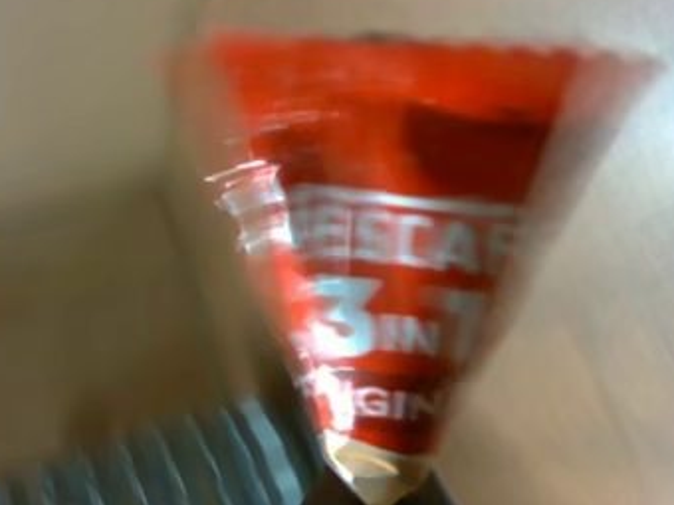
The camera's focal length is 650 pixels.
**Question:** In this image, which is closer: the spot at (282, 173) or the spot at (22, 171)?
**Answer:** the spot at (282, 173)

**Question:** In this image, which is closer: the spot at (66, 246) or the spot at (379, 327)?
**Answer:** the spot at (379, 327)

**Question:** In this image, which is closer: the spot at (419, 373) or the spot at (561, 345)?
**Answer:** the spot at (419, 373)

**Question:** How much distance separates the camera from the spot at (615, 474)? I need it in centimetres.
**Answer:** 22.5 cm

